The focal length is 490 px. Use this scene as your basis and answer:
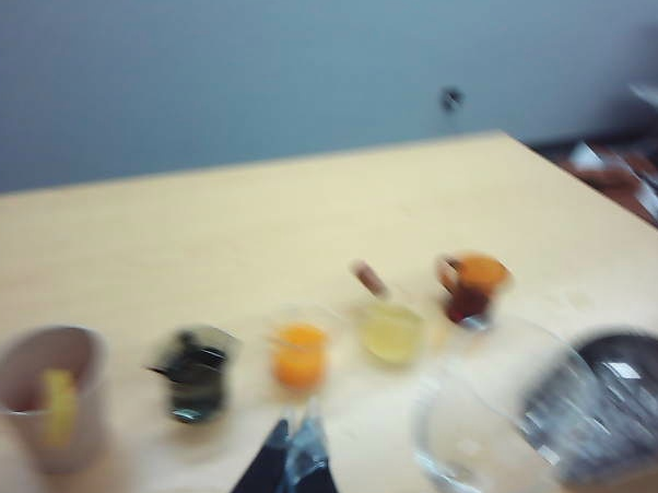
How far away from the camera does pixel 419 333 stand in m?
0.494

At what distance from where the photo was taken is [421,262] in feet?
2.007

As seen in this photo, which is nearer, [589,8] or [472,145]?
[472,145]

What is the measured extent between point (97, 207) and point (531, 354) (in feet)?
1.810

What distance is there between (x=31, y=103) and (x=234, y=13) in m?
0.671

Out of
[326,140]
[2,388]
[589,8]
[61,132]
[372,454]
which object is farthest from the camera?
[589,8]

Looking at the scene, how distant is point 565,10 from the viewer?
219.3 centimetres

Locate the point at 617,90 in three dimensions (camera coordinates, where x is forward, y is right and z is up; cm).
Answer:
(263.6, 154.8, 84.1)

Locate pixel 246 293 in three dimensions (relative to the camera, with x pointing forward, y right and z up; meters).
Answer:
(0.543, -0.090, -0.051)

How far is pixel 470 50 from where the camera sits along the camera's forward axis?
2111mm

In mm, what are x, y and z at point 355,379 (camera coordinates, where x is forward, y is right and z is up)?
(461, 25, -124)

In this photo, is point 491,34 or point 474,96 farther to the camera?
point 474,96

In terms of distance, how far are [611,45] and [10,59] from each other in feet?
8.379

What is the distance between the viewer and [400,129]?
2.221 m

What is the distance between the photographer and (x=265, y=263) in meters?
0.586

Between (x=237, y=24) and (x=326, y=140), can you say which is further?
(x=326, y=140)

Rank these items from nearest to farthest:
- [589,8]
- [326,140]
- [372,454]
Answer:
[372,454]
[326,140]
[589,8]

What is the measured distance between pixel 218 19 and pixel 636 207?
6.473 feet

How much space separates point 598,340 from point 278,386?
0.302m

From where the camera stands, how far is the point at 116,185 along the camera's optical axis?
700 millimetres

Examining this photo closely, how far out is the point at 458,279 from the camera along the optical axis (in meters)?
0.506

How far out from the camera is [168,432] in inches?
15.96

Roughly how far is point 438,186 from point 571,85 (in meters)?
2.138
